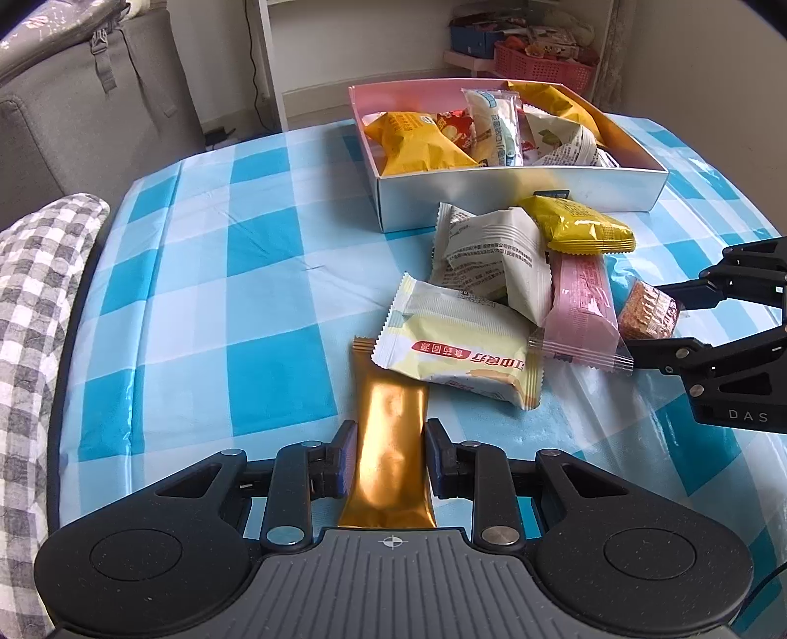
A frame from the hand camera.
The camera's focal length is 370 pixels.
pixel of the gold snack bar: (391, 442)
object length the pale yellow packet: 3.3 inches
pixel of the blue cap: No blue cap in view
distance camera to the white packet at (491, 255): 7.2 inches
